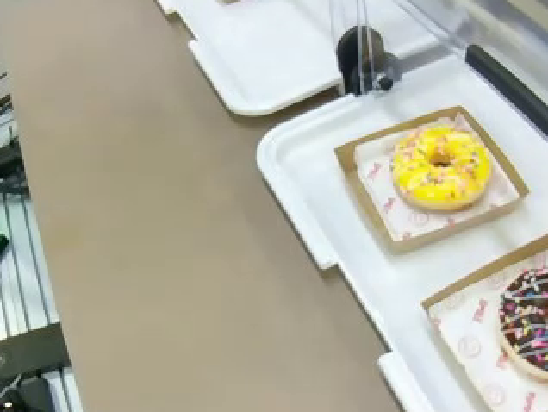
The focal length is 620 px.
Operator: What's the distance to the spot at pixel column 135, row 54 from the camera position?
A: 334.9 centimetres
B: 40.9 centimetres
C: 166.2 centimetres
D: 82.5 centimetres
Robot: D
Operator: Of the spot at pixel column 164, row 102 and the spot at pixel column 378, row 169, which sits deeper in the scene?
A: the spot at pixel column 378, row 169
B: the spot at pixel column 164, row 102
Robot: B
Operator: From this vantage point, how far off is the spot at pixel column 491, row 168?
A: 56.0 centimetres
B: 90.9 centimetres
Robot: A
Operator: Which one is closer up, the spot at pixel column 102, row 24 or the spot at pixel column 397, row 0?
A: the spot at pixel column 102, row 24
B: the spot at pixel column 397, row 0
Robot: B
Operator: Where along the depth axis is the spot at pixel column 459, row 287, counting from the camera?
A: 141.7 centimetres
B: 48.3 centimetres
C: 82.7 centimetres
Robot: B
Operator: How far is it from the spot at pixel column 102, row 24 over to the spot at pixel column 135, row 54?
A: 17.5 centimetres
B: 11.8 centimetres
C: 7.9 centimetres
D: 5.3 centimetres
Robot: B
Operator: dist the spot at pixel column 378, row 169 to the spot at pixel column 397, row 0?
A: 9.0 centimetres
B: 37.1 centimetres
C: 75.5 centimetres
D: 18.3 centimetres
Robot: D
